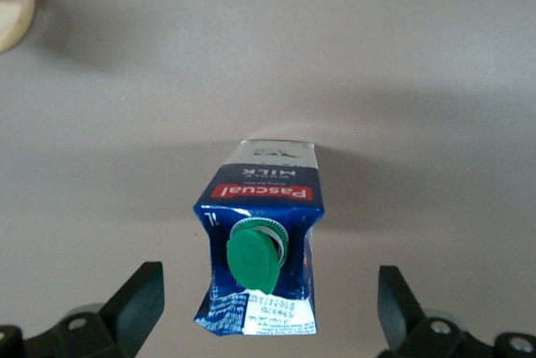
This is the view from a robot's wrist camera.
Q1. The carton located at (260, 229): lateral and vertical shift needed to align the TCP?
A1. Left by 7 mm, then up by 17 mm.

